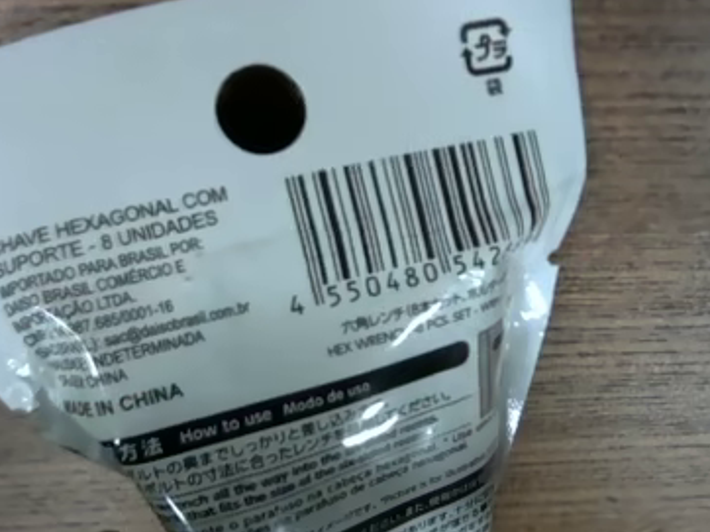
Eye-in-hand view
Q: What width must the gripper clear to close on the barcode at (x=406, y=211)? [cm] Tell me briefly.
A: Probably around 1.5 cm.
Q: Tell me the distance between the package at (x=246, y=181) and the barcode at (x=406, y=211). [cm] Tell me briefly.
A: Approximately 1.8 cm.
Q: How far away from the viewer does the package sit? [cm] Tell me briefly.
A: It's roughly 7.0 cm from the lens.
